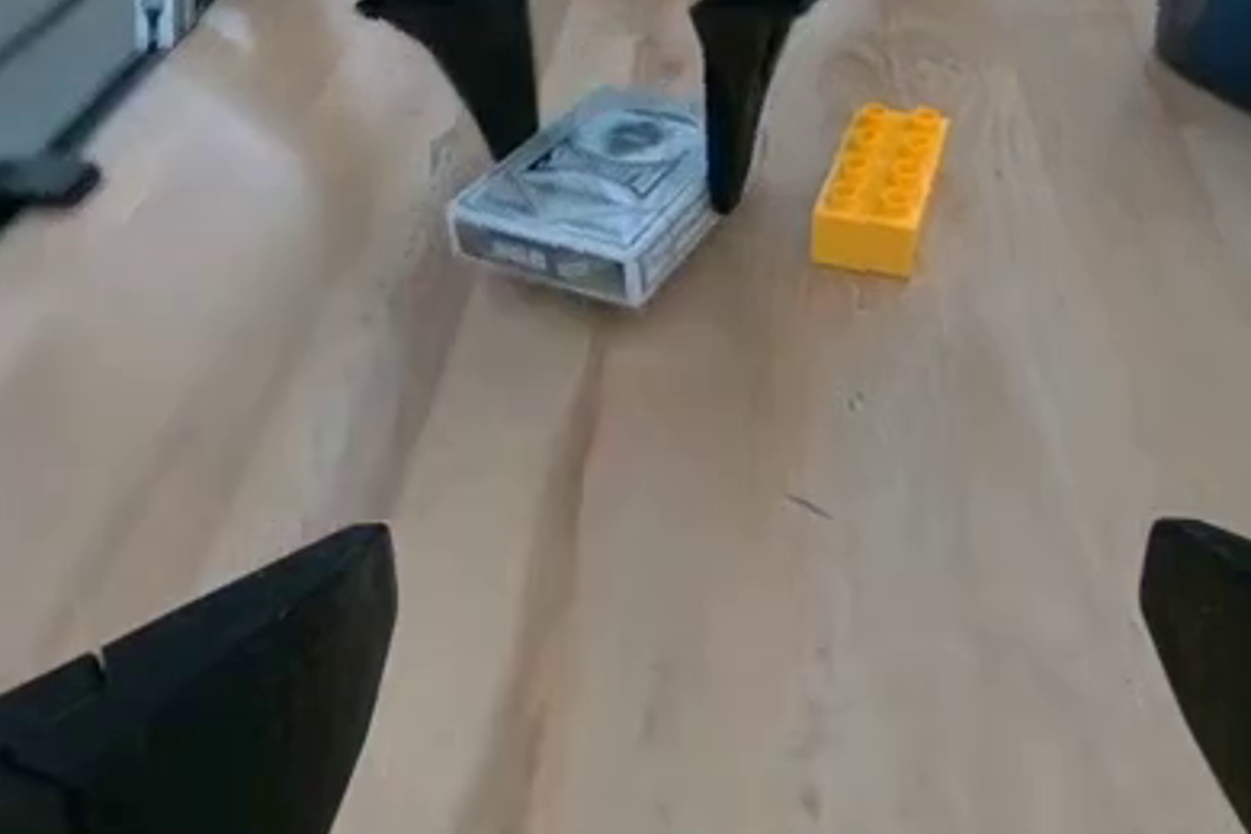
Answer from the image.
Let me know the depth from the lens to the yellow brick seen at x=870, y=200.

About 12 inches.

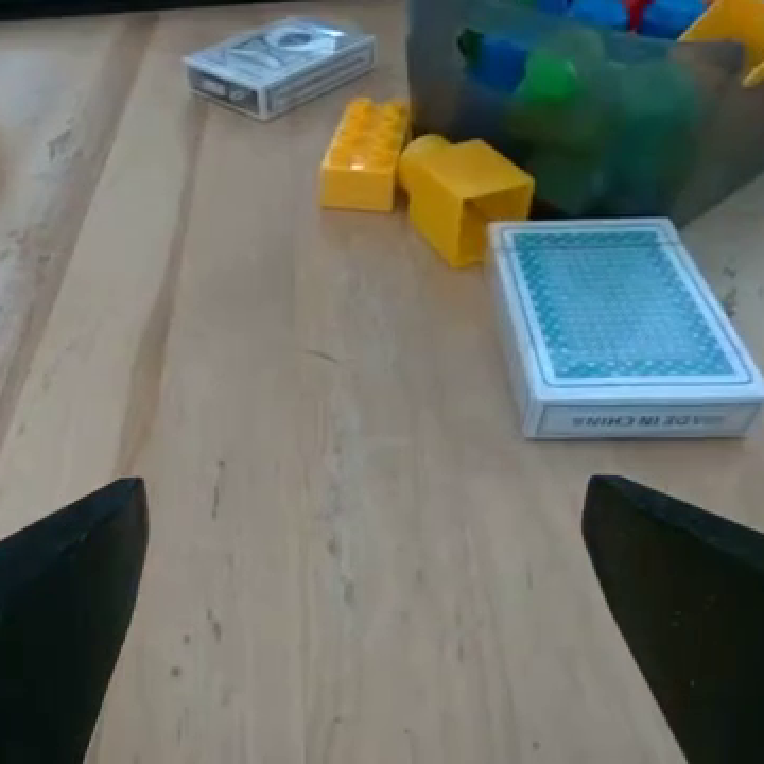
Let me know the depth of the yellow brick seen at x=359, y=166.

About 11 inches.

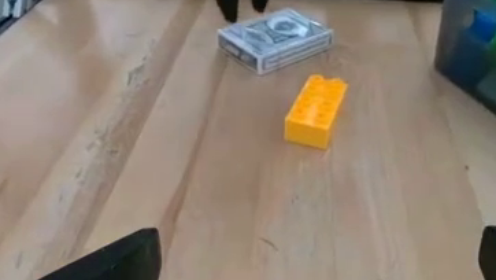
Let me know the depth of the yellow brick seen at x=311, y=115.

About 13 inches.

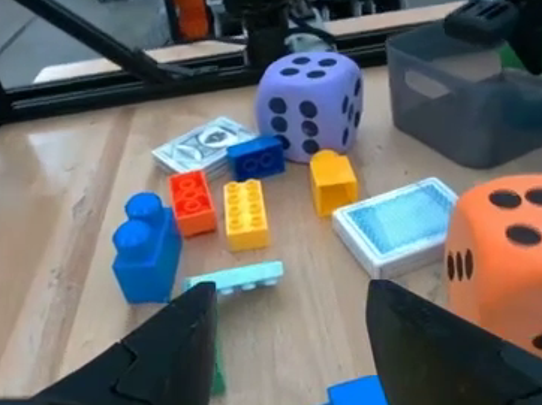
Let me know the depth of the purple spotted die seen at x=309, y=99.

About 16 inches.

